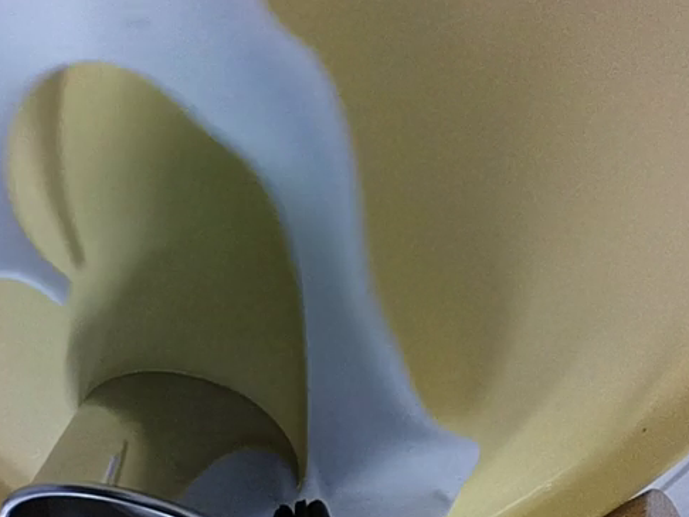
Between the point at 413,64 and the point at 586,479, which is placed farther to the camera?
the point at 586,479

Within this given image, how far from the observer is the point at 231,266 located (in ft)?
0.27

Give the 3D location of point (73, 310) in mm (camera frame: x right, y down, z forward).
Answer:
(-54, 10, 86)

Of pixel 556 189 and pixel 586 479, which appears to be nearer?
pixel 556 189

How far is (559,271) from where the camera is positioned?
80 millimetres

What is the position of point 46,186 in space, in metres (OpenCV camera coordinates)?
(-0.053, -0.014, 0.076)

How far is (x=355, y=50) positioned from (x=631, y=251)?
58 mm

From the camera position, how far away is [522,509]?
0.337 ft

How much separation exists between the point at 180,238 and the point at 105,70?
0.03 metres

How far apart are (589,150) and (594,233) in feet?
0.05

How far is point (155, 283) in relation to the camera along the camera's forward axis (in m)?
0.08

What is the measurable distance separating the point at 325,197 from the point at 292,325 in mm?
24

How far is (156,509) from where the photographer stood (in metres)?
0.06

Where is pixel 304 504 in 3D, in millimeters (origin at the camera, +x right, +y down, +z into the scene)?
(-7, 45, 81)

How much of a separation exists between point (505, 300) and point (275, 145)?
4.7 centimetres

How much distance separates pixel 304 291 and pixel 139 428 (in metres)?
0.04

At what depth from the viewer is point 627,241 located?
77 millimetres

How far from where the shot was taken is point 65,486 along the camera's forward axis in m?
0.06

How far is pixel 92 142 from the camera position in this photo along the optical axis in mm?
73

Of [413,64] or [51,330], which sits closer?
[413,64]

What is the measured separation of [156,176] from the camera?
2.95 inches
